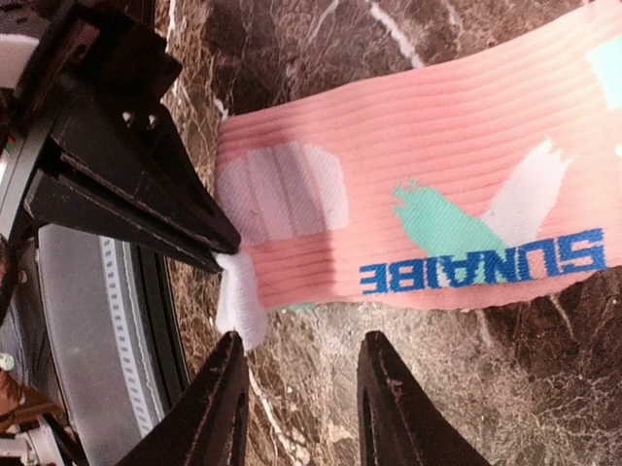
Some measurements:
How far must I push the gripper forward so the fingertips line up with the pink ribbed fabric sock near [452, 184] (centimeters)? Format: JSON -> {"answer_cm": 5.3}
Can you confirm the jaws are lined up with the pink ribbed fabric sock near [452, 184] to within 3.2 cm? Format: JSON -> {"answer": false}
